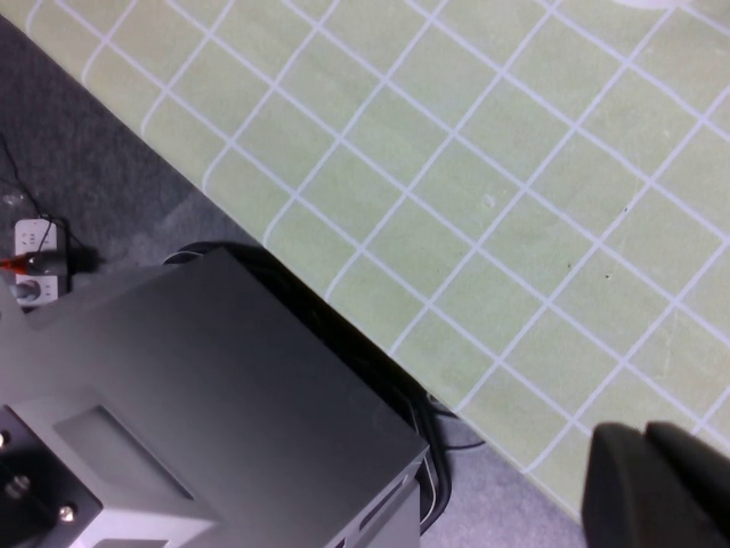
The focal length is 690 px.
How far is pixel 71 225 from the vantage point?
1236 millimetres

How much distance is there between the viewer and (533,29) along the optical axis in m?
0.369

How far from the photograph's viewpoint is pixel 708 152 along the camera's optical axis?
35.6 centimetres

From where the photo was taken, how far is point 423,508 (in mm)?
1141

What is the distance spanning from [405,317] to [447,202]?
0.220 feet

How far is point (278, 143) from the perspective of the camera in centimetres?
39.1

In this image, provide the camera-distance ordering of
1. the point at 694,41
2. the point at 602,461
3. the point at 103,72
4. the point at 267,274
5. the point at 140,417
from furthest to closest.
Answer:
the point at 267,274 → the point at 140,417 → the point at 103,72 → the point at 694,41 → the point at 602,461

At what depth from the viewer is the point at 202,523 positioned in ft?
1.903

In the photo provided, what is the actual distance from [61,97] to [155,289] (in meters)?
0.592

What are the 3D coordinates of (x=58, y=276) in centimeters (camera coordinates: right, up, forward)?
(-53.0, 2.2, 121.7)

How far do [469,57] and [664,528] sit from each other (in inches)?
12.93

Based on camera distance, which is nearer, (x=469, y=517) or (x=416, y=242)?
(x=416, y=242)

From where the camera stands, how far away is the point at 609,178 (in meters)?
0.363

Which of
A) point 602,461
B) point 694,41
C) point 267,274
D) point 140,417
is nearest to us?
point 602,461

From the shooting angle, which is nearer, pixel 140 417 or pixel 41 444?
pixel 41 444

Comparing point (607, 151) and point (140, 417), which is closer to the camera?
point (607, 151)

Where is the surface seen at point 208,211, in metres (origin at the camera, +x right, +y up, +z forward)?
(-0.266, 0.134, 1.193)

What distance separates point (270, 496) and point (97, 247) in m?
0.715

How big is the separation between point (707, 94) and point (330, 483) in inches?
22.16

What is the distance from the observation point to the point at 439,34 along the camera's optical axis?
37.6cm

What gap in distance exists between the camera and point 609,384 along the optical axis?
14.39 inches

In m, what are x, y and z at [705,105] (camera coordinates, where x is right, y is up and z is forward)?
(0.175, 0.094, 0.356)

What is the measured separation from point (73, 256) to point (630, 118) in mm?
1093
